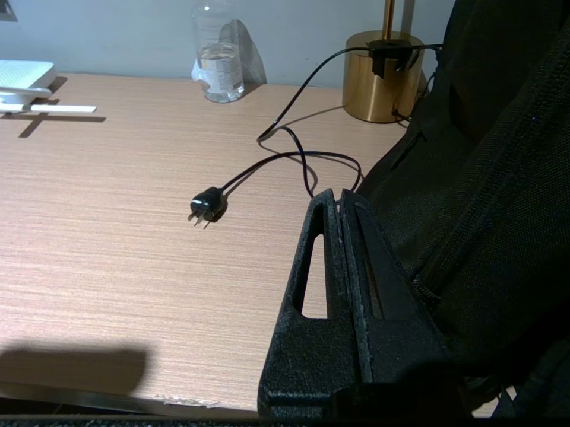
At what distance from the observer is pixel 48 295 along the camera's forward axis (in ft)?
1.234

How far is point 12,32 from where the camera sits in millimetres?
679

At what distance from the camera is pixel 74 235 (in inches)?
16.94

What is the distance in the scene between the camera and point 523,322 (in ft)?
0.569

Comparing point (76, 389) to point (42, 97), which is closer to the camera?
point (76, 389)

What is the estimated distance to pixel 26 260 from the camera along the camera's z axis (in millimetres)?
407

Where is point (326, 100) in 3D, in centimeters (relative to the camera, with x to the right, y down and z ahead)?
(7.0, -18.7, 63.1)

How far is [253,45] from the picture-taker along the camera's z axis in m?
0.634

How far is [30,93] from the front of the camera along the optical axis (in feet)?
1.976

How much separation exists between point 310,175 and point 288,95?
0.711 feet

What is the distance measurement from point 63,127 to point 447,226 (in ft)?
1.951

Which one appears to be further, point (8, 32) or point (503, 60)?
point (8, 32)

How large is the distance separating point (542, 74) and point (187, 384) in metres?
0.312

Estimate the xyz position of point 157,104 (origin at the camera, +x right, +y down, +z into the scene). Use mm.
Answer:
(-204, -176, 627)

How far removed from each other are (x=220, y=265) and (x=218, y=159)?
0.181 meters

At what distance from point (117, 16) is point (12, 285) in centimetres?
46.6

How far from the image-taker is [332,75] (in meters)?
0.650

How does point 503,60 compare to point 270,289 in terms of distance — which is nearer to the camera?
point 503,60

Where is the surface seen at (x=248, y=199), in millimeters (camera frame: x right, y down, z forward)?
(-43, -16, 463)

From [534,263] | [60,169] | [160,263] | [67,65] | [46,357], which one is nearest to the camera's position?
[534,263]

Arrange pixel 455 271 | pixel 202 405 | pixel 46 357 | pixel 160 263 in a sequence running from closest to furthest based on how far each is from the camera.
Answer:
1. pixel 455 271
2. pixel 202 405
3. pixel 46 357
4. pixel 160 263

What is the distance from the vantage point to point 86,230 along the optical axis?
1.429 feet

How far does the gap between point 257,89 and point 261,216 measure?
1.014ft
